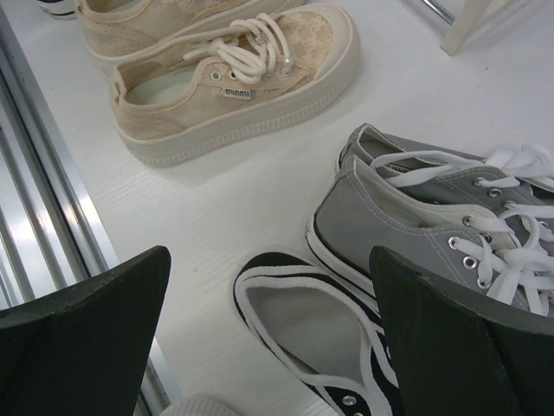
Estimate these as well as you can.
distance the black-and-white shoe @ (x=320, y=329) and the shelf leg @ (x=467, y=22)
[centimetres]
Just about 31.8 centimetres.

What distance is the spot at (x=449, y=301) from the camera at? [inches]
Somewhere near 3.5 inches.

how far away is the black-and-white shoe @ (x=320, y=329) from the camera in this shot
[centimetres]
Maybe 28.6 centimetres.

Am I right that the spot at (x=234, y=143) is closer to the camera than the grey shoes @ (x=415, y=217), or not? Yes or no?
No

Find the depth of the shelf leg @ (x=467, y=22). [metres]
Roughly 0.321 metres.

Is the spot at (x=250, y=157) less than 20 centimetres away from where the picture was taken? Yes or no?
No

